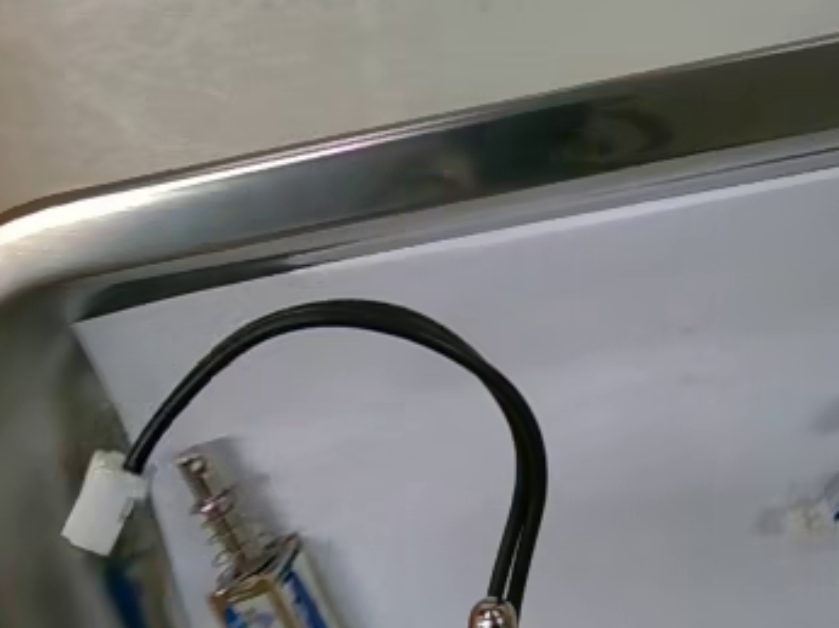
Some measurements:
[request] To push the white plug off the farther of the photo's left and right edges, which side of it do I poke, right or left?
A) left B) right
[reply] A)
[request] To push the white plug off the nearer of the photo's left and right edges, which side of it do I poke, right or left?
A) right B) left
[reply] A)
